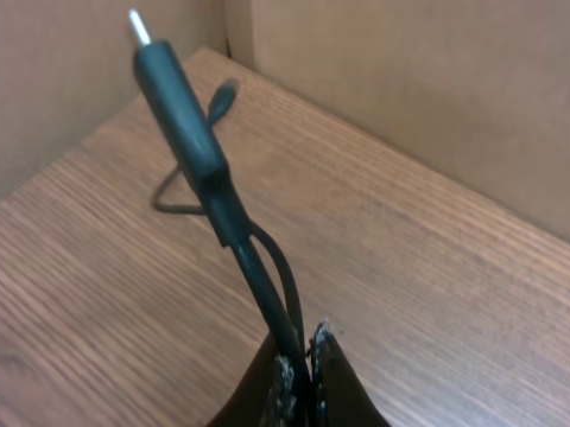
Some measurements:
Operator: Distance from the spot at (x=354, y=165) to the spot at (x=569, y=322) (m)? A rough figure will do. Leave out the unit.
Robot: 0.17
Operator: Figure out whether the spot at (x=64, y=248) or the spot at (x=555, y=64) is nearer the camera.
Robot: spot at (x=555, y=64)
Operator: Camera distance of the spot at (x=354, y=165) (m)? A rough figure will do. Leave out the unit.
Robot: 0.29
